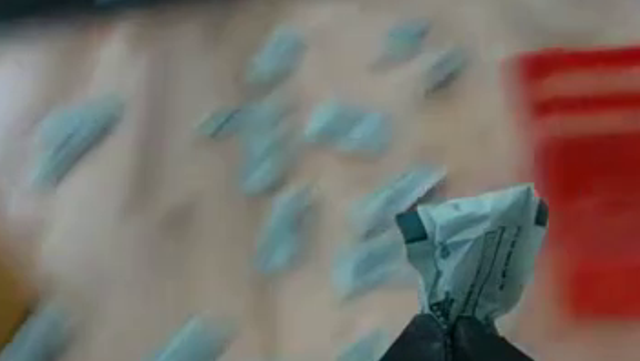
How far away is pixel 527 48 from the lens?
42.2 centimetres

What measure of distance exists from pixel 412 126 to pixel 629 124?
12.9 cm

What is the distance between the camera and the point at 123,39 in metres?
0.536

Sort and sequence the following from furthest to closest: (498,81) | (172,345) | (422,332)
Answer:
(498,81) → (172,345) → (422,332)

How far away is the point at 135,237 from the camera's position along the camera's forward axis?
34.5 cm

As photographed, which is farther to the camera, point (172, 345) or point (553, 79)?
point (553, 79)

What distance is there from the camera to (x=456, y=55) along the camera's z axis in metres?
0.431

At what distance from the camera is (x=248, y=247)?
32.2cm

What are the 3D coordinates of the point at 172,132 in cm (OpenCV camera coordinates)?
(-9.8, -3.2, 41.9)

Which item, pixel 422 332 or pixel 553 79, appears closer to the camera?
pixel 422 332

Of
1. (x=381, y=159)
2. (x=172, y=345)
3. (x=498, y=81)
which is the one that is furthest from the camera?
(x=498, y=81)

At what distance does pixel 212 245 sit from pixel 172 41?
24.9cm

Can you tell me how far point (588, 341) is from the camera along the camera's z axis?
240mm

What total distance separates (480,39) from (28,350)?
354mm

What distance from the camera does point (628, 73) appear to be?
0.311 meters

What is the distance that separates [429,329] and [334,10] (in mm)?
453

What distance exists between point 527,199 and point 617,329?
179 millimetres

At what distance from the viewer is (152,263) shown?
12.91 inches

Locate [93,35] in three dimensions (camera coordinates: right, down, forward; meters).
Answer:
(-0.192, -0.123, 0.551)

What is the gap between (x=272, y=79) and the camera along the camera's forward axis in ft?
1.466

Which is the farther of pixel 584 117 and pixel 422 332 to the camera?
pixel 584 117

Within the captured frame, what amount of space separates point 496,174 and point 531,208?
23.7 centimetres

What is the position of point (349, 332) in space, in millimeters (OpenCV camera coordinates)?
(14, 70, 269)
